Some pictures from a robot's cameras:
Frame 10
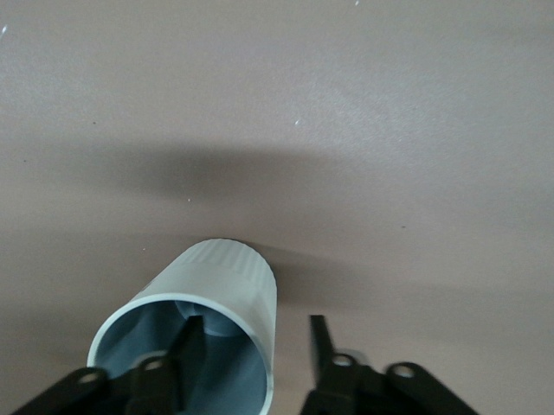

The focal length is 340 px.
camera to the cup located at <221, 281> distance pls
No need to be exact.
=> Around 165mm.
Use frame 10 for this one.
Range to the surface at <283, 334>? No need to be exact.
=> Roughly 245mm from the viewpoint.
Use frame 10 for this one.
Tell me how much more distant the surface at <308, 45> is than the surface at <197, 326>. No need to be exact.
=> That's about 56mm.
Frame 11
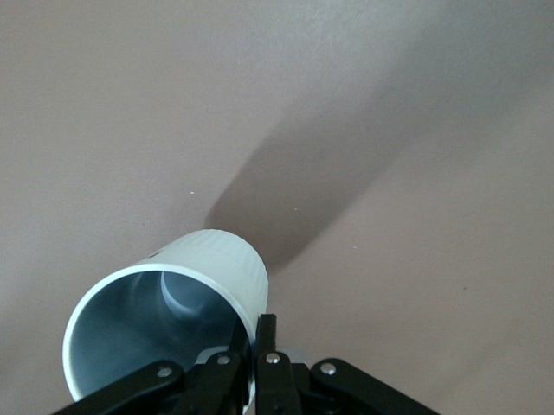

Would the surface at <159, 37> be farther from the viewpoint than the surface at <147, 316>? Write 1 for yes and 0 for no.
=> 1
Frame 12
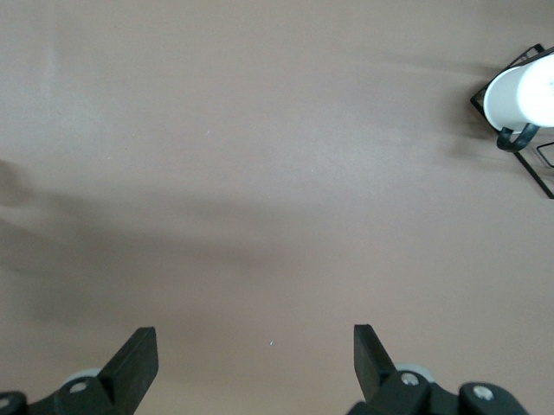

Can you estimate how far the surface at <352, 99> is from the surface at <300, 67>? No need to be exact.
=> roughly 104mm
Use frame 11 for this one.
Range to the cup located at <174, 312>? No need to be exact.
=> Looks like 219mm.
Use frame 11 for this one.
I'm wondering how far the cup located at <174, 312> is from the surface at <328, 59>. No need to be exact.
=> They're about 205mm apart.
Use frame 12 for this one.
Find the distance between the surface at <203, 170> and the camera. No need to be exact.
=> It's about 593mm away.
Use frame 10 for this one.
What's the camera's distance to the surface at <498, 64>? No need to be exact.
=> Roughly 200mm from the viewpoint.
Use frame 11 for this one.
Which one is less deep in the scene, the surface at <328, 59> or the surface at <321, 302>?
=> Going with the surface at <328, 59>.
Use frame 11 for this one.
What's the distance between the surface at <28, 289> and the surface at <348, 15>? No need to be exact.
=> 339mm
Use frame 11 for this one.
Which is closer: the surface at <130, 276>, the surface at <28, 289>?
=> That would be the surface at <130, 276>.
